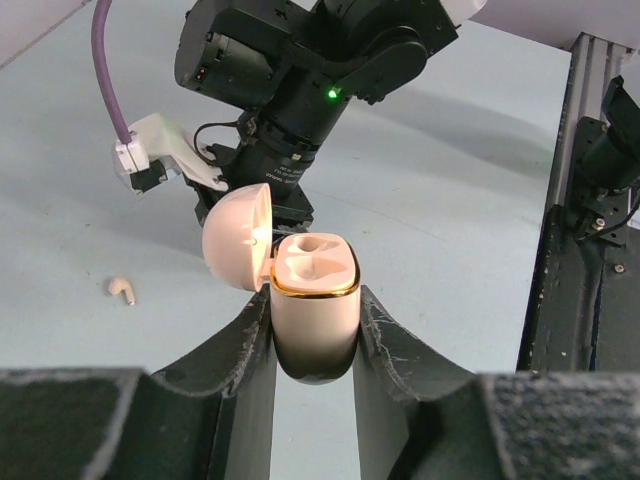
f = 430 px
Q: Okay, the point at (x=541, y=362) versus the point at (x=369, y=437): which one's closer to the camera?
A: the point at (x=369, y=437)
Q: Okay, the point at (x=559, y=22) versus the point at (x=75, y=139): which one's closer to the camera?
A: the point at (x=75, y=139)
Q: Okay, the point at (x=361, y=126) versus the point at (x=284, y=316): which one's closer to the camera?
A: the point at (x=284, y=316)
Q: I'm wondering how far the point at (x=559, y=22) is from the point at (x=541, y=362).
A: 0.581 m
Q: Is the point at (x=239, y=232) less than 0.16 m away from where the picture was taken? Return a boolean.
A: true
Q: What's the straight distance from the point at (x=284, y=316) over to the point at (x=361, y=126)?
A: 0.487 m
